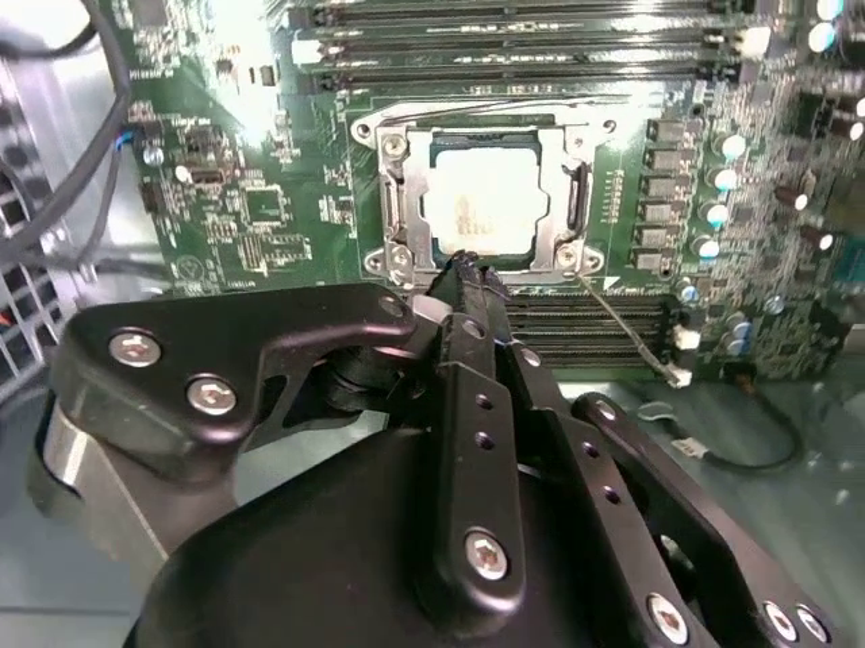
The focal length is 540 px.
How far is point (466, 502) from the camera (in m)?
0.068
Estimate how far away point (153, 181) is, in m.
0.222
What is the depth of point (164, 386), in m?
0.066
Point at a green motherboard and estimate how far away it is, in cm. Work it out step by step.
Position in the image: (658, 149)
Edges: (141, 189), (856, 189)
Size in the image = 856 - 141 = 715 px
Real size ~ 28.3 cm
Distance = focal length * real size / size in the image = 540 * 28.3 / 715 = 21.4 cm
